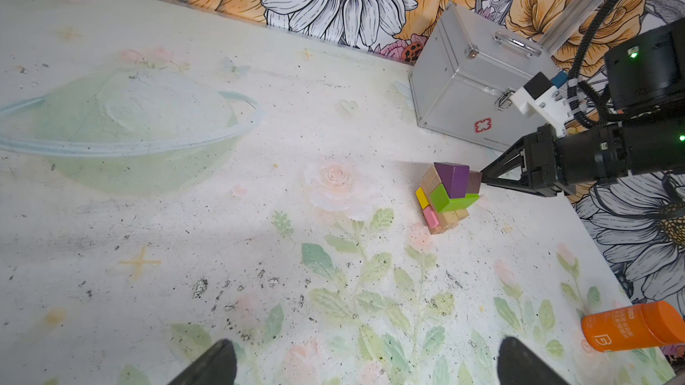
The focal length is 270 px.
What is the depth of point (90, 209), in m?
0.269
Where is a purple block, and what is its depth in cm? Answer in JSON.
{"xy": [454, 174], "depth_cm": 36.2}
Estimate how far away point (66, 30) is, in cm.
35.6
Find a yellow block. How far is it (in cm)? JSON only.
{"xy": [420, 192], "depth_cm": 42.4}
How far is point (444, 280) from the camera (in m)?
0.388
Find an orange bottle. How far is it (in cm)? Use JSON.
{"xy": [650, 324], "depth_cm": 37.0}
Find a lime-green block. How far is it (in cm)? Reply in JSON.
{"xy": [444, 204], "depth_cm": 37.5}
